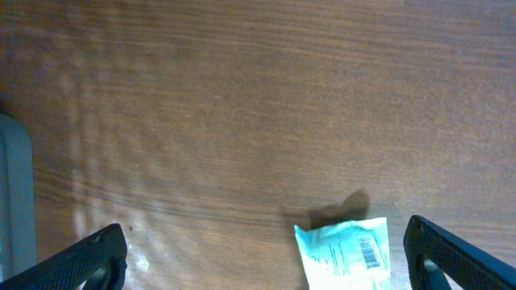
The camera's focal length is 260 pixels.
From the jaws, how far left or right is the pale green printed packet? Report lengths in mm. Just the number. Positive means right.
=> 70
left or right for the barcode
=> right
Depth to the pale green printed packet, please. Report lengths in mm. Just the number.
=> 215
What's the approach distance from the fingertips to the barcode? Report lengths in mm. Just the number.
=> 83
